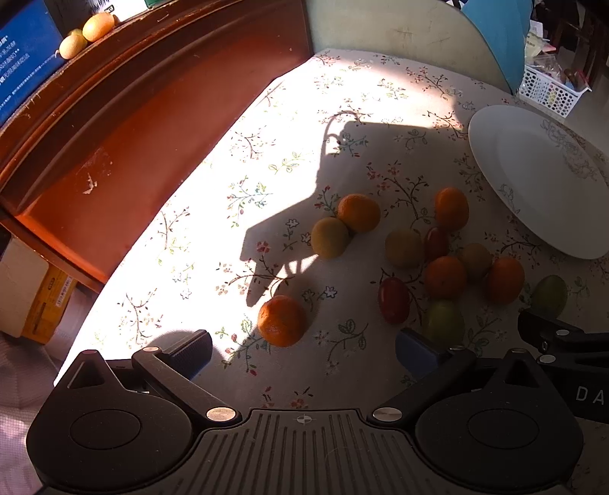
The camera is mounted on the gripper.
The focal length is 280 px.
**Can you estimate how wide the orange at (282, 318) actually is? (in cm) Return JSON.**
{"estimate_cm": 3.0}

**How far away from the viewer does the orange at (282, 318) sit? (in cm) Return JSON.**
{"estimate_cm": 16.7}

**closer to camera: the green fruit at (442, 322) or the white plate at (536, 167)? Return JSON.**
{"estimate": "green fruit"}

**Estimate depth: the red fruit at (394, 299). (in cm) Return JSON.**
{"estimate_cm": 17.2}

